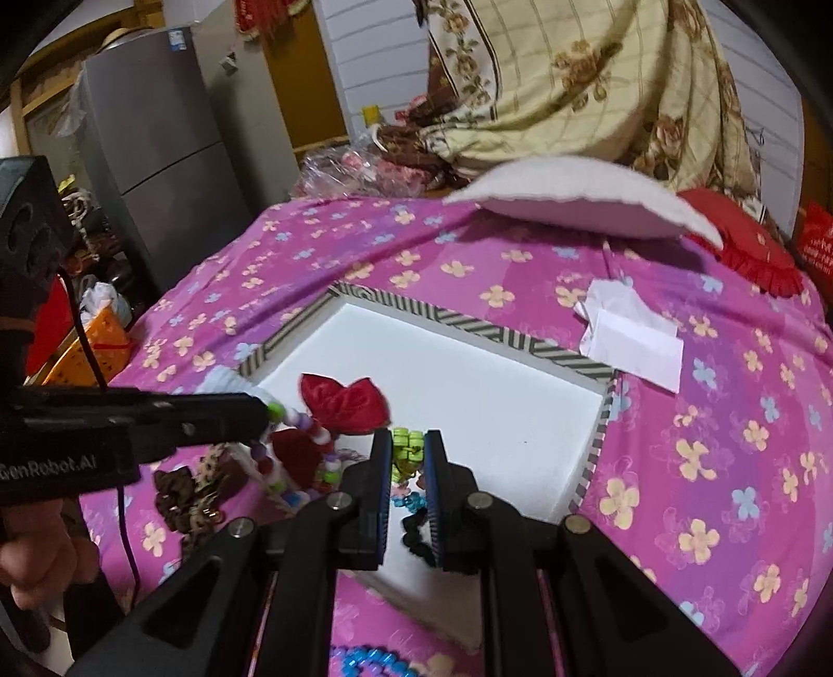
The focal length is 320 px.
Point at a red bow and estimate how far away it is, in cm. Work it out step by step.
Location: (354, 410)
Edges: (306, 404), (388, 409)
Apparent size = √((388 − 306)² + (409 − 404)²) = 82 px
True size ≈ 7.3 cm
Distance from the camera = focal length × true size / apparent size = 320 × 7.3 / 82 = 28.5 cm
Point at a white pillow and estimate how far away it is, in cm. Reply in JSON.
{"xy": [582, 193], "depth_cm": 33.4}
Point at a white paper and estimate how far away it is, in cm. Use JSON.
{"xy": [626, 337], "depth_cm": 25.7}
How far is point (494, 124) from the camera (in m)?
0.668
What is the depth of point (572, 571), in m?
0.051
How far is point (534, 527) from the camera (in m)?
0.070
